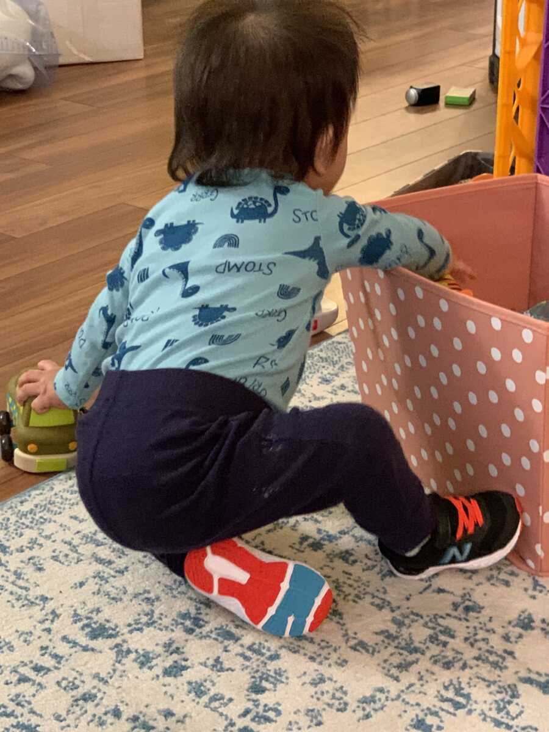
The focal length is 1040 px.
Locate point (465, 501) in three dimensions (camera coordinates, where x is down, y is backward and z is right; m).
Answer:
(0.14, -1.05, 0.19)

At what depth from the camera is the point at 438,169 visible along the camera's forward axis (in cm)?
180

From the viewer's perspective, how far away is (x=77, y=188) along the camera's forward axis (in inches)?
84.4

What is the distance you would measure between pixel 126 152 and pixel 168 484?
5.07 feet

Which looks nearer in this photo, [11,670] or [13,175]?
[11,670]

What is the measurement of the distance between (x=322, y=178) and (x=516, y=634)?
47 centimetres

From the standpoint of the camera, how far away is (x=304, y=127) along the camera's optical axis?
950 mm

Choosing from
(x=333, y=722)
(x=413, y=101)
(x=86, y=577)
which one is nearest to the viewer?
(x=333, y=722)

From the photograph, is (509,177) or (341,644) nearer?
(341,644)

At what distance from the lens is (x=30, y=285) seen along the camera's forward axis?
5.60 feet

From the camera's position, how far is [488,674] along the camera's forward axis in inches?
36.0

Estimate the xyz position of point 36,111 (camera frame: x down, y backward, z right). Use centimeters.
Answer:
(-64, -261, -60)

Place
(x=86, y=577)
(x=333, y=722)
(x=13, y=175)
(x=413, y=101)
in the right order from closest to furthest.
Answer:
(x=333, y=722)
(x=86, y=577)
(x=13, y=175)
(x=413, y=101)

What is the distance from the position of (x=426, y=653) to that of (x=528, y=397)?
0.82 feet

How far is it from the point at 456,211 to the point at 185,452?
494 millimetres

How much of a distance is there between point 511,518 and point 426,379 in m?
0.17

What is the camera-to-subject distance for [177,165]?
100 cm

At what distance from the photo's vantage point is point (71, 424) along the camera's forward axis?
125cm

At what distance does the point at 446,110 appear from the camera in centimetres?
257

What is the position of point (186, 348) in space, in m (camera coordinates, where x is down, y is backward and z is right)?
(-0.02, -0.95, -0.08)

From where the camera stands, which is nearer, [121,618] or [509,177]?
[121,618]

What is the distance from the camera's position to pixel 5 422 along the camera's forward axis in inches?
50.1

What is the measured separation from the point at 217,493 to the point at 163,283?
0.20 metres
